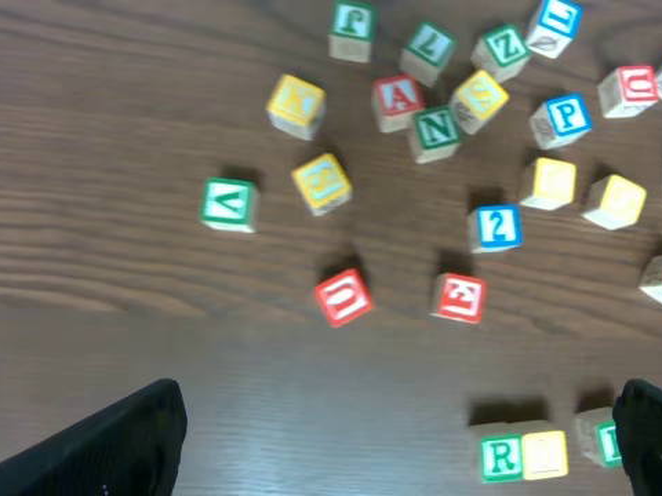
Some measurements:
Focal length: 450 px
Input: Quick one: fingertip distance to the red-lettered cube located at <342, 294>? Use a full sentence.
Output: The gap from the gripper tips to the red-lettered cube located at <342, 294> is around 20.8 centimeters.
Input: Which way is the green block located at <501, 463> from the fingertips, left or right, and how far? Use a full sentence.
Output: The off-center distance of the green block located at <501, 463> from the gripper centerline is 7.0 centimeters to the right.
Input: to reach the green-framed cube located at <229, 214> do the jaws go right?
Output: No.
Input: In the direction the gripper is pointing, how far off is the green-framed cube located at <229, 214>? Use a full sentence.
Output: The remaining forward travel before the fingers are even with the green-framed cube located at <229, 214> is 20.6 centimeters.
Input: What's the tool-frame vertical offset between the gripper's line and the green block located at <501, 463>? Use a full sentence.
Output: The up/down move of the end effector in its own frame that lines it up with the green block located at <501, 463> is 18.9 centimeters down.
